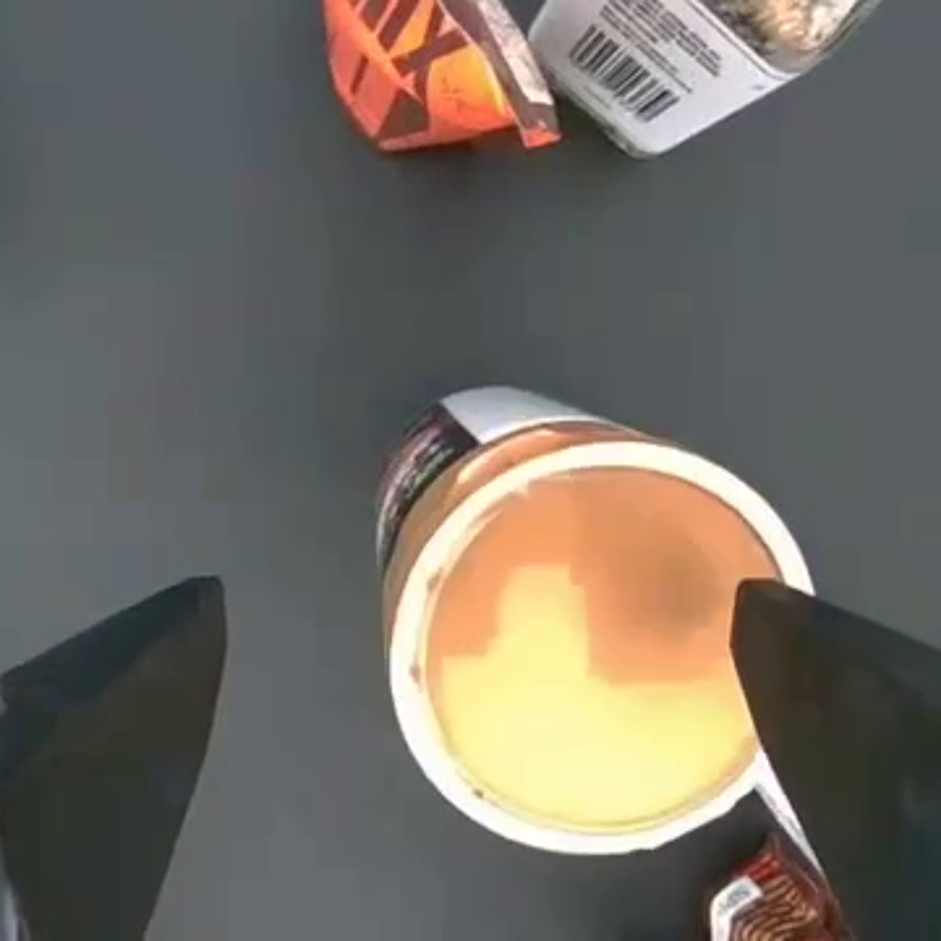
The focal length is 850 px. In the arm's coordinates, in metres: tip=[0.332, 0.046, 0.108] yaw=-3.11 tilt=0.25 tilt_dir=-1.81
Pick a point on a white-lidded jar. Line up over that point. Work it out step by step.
White-lidded jar: at (576, 539)
Spot straight below the gripper: (483, 622)
Error right in the picture ≈ 0.013 m
Error up in the picture ≈ 0.011 m
Picture right, in the arm's axes = (cos(yaw), sin(yaw)) = (cos(-3.11), sin(-3.11)) = (-1.000, -0.032)
Picture up, in the arm's axes = (-sin(yaw), cos(yaw)) = (0.032, -1.000)
Move = error right × picture right + error up × picture up = 0.013 × (-1.000, -0.032) + 0.011 × (0.032, -1.000) = (-0.013, -0.011) m
New position = tip + move = (0.332, 0.046) + (-0.013, -0.011) = (0.319, 0.035) m
Length of the move = √((-0.013)² + (-0.011)²) = 0.017 m
Lined up already (within 0.02 m)? 0.017 < 0.02, so yes
